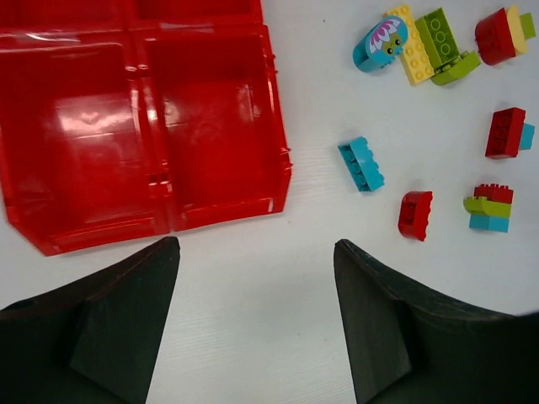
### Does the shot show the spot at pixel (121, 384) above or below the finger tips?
below

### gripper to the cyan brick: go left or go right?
right

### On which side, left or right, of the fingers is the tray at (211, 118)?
left

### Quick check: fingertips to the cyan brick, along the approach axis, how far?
7.7 inches

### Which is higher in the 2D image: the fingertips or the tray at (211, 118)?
the tray at (211, 118)

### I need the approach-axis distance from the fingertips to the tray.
8.9 inches

